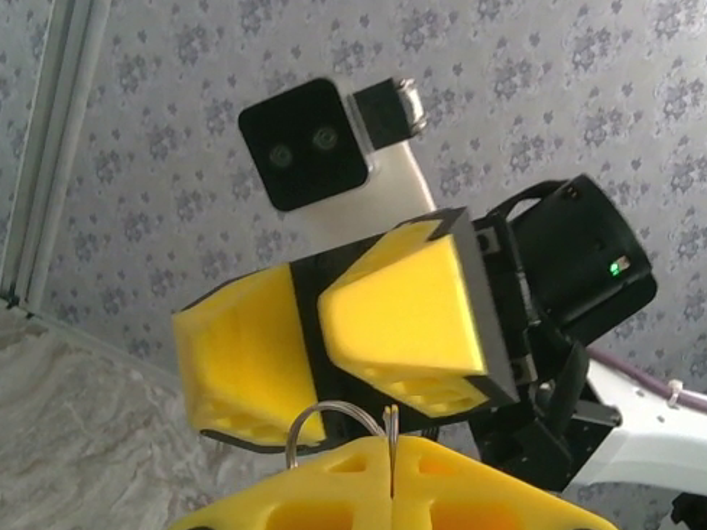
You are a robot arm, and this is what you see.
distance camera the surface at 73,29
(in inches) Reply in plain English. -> The range from the camera to the surface at 73,29 is 26.1 inches.
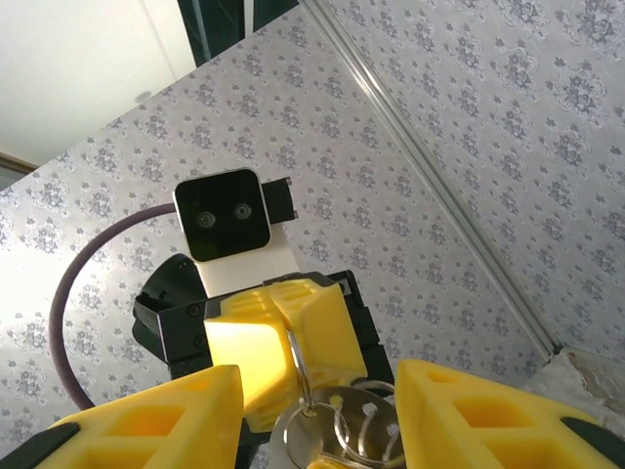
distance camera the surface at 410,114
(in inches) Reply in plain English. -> The range from the camera to the surface at 410,114 is 31.1 inches.
